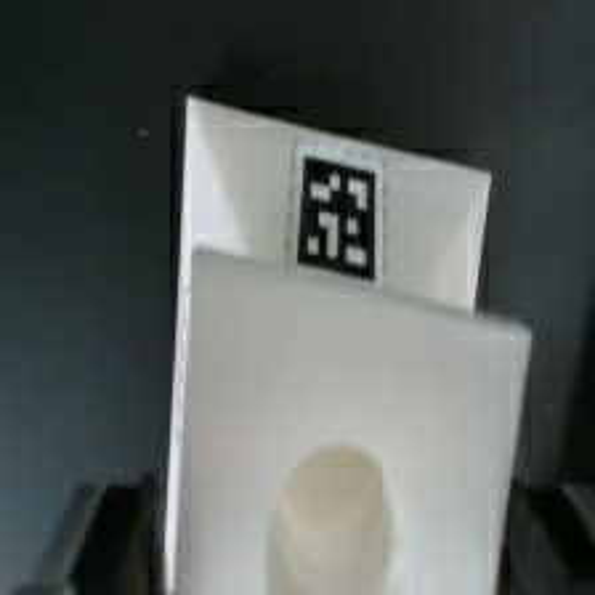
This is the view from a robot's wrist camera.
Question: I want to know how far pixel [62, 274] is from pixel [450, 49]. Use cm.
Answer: Approx. 12.5 centimeters

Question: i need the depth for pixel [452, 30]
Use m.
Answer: Approx. 0.126 meters

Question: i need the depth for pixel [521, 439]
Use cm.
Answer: Approx. 14.0 centimeters

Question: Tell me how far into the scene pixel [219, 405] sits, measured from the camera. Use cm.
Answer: Approx. 6.9 centimeters

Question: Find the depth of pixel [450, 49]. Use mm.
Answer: Approx. 126 millimeters

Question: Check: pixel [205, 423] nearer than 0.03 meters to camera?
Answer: No

